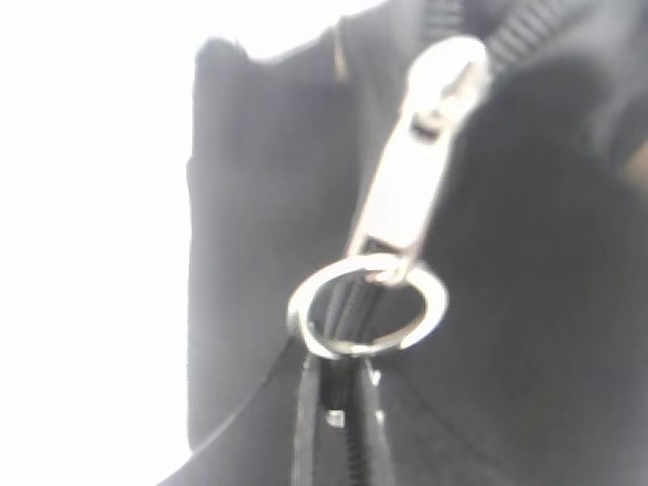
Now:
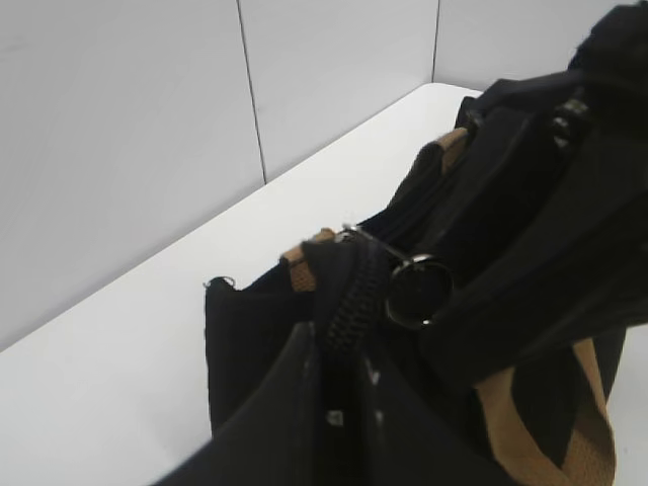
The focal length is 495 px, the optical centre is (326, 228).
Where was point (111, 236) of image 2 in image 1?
out of view
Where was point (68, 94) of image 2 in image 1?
out of view
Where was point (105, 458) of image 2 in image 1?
out of view
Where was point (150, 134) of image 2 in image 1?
out of view
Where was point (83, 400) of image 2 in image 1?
out of view
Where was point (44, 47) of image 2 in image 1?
out of view
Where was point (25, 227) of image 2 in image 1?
out of view
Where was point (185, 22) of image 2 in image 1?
out of view
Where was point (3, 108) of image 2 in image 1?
out of view
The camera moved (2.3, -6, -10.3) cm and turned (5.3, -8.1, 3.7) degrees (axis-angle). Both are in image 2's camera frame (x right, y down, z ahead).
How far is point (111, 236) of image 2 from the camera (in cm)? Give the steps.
Same point in image 1: out of view, so can't triangulate
Estimated depth ≈ 48.6 cm
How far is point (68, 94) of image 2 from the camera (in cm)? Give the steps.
Same point in image 1: out of view, so can't triangulate
Estimated depth ≈ 41.6 cm
